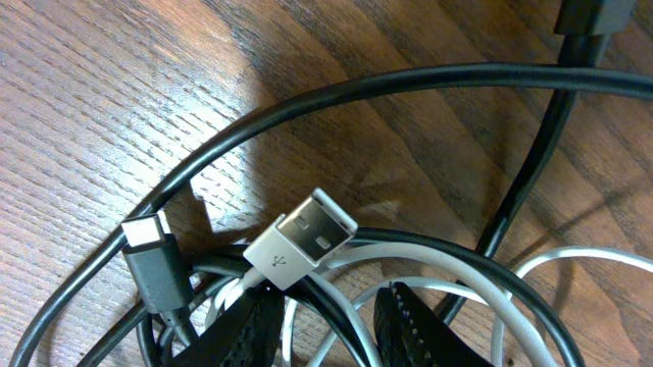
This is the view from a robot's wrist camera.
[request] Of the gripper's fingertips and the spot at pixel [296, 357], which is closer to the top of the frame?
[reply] The gripper's fingertips are nearer the top of the frame than the spot at pixel [296, 357].
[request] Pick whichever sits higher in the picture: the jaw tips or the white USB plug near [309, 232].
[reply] In the picture, the white USB plug near [309, 232] appears higher than the jaw tips.
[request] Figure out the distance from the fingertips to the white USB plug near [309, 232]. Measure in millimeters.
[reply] The white USB plug near [309, 232] sits 31 mm from the gripper's fingertips.
